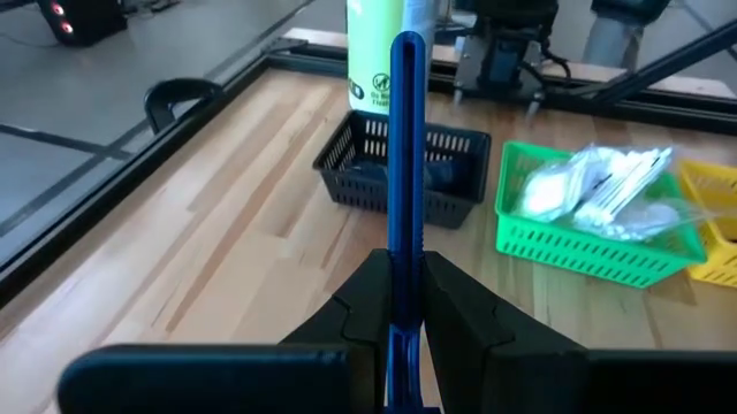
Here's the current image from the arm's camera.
Prompt: Which is farther out, the point at [73, 163] or the pale green bottle at pixel [374, 52]? Answer in a sentence.
Response: Depth comparison of the point at [73, 163] and the pale green bottle at pixel [374, 52]: the farther is the point at [73, 163].

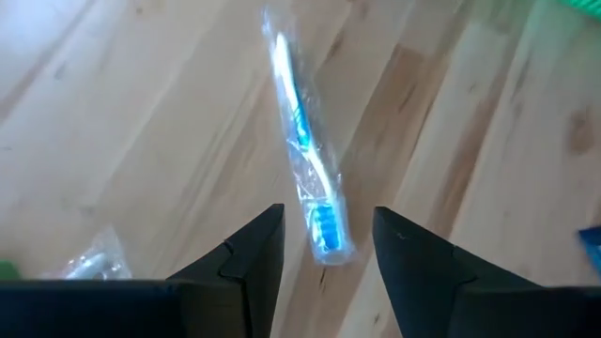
Prompt: Which is farther out, the point at [457, 125] or the point at [103, 324]? Answer in a sentence.
Response: Depth comparison of the point at [457, 125] and the point at [103, 324]: the farther is the point at [457, 125].

